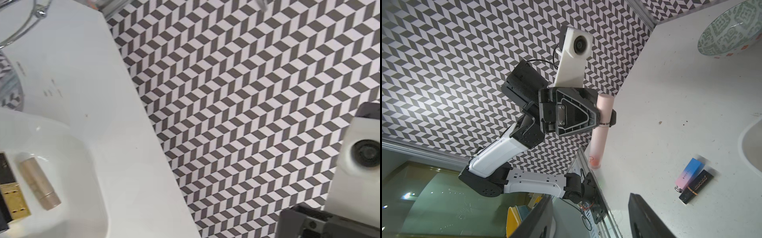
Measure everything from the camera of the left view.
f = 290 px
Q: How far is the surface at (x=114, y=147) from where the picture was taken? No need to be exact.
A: Close to 60 cm.
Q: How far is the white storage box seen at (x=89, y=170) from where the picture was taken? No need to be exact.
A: Close to 42 cm.
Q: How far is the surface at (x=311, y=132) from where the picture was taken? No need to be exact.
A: Close to 70 cm.
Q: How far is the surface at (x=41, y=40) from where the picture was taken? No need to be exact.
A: Close to 56 cm.
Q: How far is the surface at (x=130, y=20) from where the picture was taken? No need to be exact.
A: Close to 83 cm.
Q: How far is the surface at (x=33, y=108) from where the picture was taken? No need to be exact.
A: Close to 47 cm.
